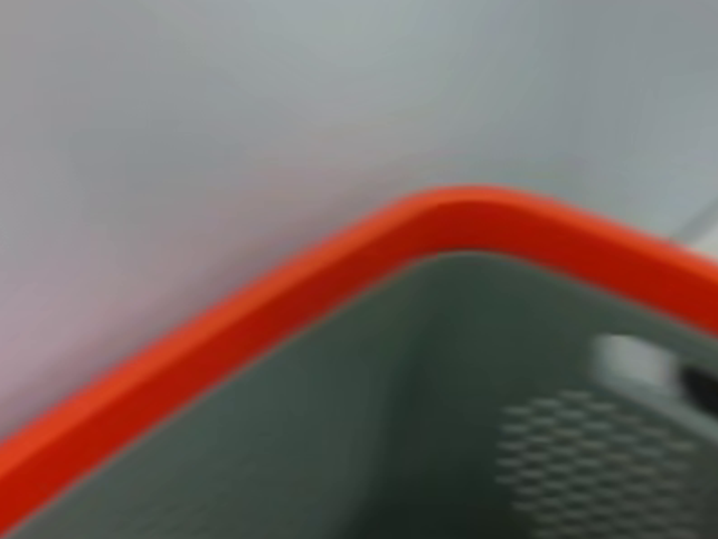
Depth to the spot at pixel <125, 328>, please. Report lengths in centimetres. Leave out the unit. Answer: 35.6
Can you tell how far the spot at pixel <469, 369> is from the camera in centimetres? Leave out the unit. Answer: 44.1
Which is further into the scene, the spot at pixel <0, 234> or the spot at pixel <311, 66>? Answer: spot at pixel <311, 66>
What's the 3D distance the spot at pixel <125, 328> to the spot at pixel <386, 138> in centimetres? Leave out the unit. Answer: 12.7
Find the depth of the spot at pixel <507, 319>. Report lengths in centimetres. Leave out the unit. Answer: 42.2
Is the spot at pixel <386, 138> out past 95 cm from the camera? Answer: No
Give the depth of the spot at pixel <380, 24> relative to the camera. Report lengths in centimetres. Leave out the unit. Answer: 38.7
